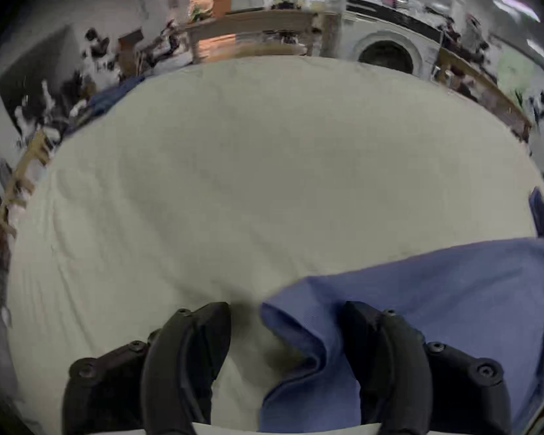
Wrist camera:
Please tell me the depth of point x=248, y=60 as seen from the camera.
Roughly 38.5 centimeters from the viewpoint.
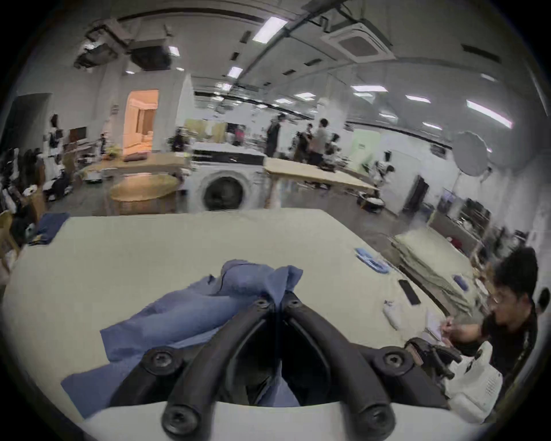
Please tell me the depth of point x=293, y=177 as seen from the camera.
Roughly 137.7 centimeters from the viewpoint.
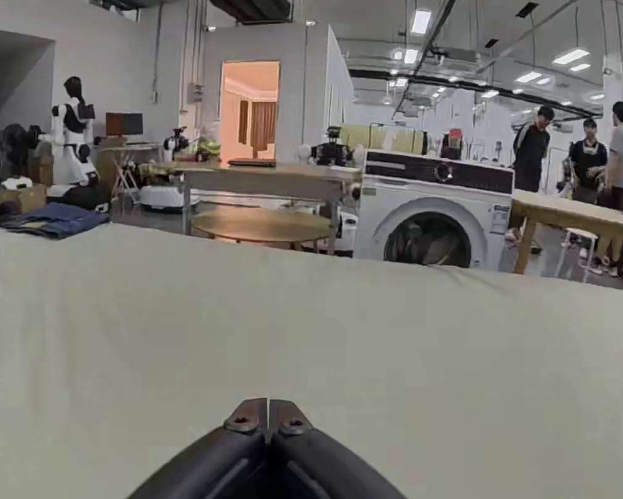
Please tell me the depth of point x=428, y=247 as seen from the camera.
Roughly 136.8 centimeters from the viewpoint.
